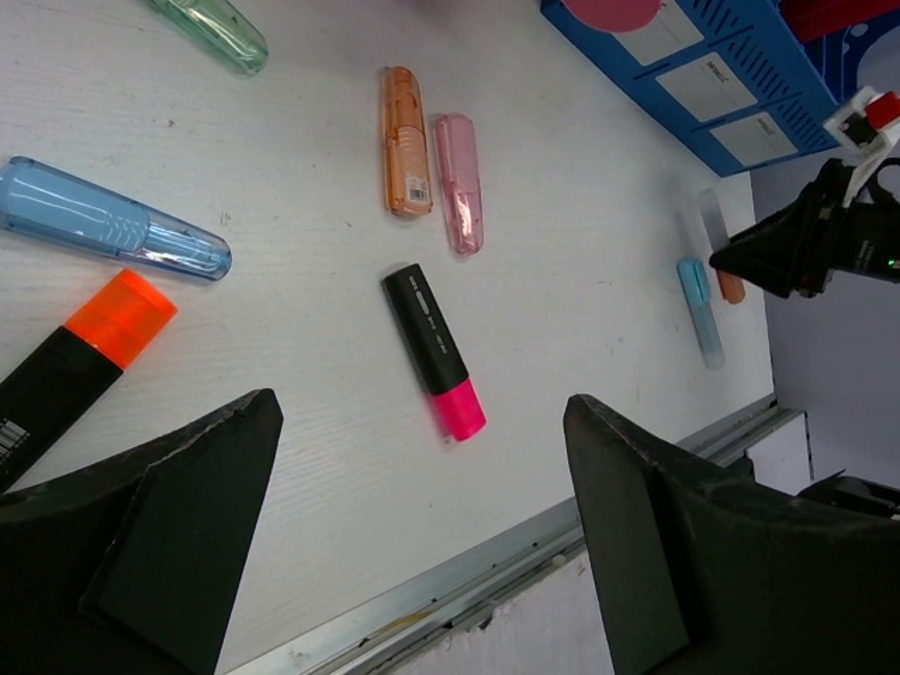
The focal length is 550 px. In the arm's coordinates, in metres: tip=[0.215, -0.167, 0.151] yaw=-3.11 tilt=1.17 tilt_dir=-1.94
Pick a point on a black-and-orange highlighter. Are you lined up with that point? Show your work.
Black-and-orange highlighter: pixel (78, 367)
Where the gripper would land, going straight down: (228, 407)
Offset right in the image: about -0.063 m
Offset up in the image: about 0.014 m
Image right, in the arm's axes = (cos(yaw), sin(yaw)) = (cos(-3.11), sin(-3.11)) = (-1.000, -0.032)
Image up, in the arm's axes = (-sin(yaw), cos(yaw)) = (0.032, -1.000)
Move = offset right * image right + offset up * image up = -0.063 * (-1.000, -0.032) + 0.014 * (0.032, -1.000) = (0.063, -0.012) m
Goal = tip + move = (0.215, -0.167) + (0.063, -0.012) = (0.278, -0.179) m
Length of the move = sqrt(0.063^2 + (-0.012)^2) = 0.064 m
Lined up (within 0.02 m)? 0.064 >= 0.02, so no
